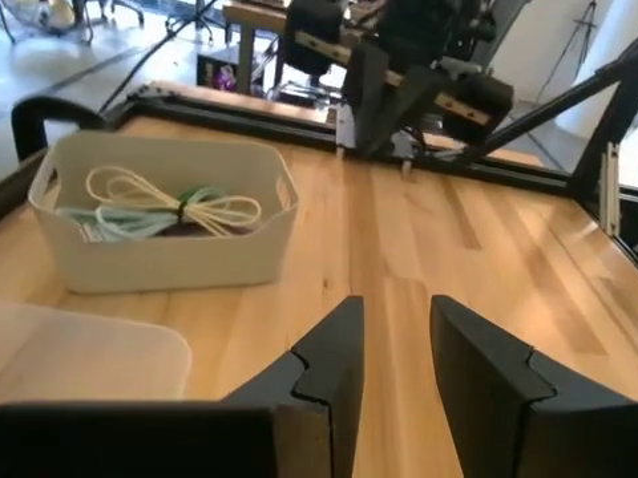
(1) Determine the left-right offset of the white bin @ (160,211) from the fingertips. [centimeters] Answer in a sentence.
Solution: The lateral move that lines the hand up with the white bin @ (160,211) is 19.0 centimeters left.
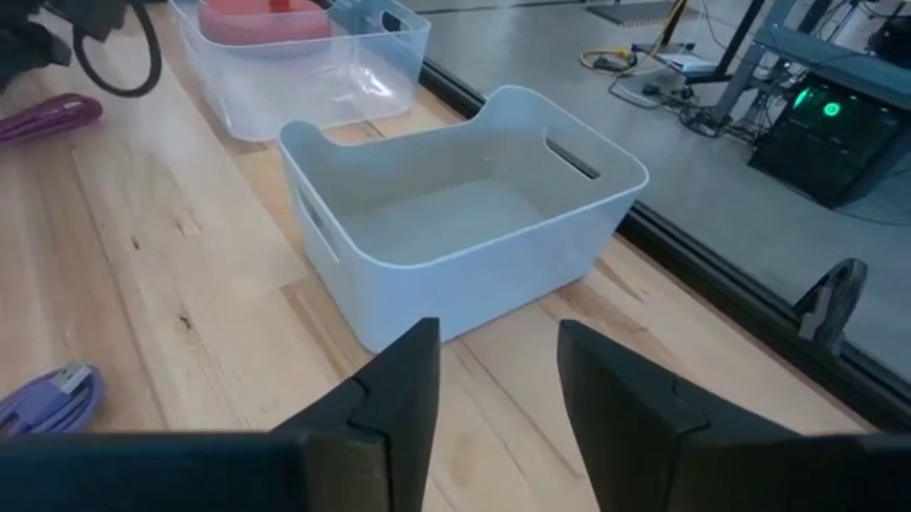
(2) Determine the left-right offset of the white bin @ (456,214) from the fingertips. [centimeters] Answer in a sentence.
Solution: The lateral move that lines the hand up with the white bin @ (456,214) is 1.1 centimeters left.
